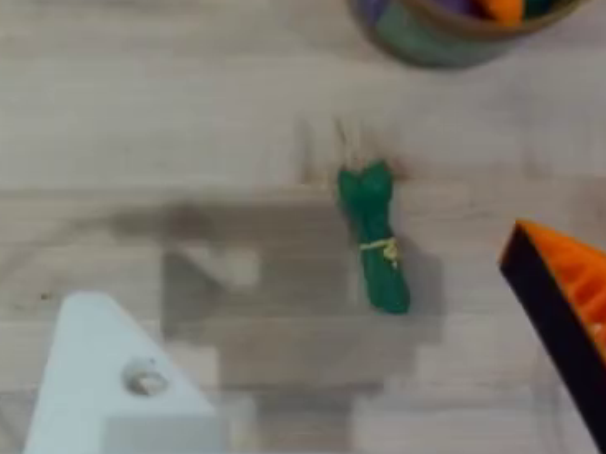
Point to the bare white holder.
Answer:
(102, 392)

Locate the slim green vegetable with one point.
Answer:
(374, 236)

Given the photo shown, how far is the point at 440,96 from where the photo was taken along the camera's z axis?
0.457 meters

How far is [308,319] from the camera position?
1.362ft

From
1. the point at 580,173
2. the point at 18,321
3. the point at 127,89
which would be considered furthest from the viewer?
the point at 580,173

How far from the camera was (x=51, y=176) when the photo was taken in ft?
1.343

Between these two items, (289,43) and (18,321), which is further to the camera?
(289,43)

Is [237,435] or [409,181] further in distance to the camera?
[409,181]

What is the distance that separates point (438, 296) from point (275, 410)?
0.449 ft

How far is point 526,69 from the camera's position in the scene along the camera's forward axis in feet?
1.540

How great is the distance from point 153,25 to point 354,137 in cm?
17.1

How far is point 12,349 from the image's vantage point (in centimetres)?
38.4

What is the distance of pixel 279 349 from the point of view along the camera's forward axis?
409mm

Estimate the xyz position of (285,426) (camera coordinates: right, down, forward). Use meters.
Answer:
(-0.012, 0.135, 0.401)

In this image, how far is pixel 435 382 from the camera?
419 mm

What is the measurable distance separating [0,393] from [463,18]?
0.376 meters

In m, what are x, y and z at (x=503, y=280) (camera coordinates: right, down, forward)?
(0.136, 0.038, 0.437)

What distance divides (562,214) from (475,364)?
0.124 metres

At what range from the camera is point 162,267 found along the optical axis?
0.408 m
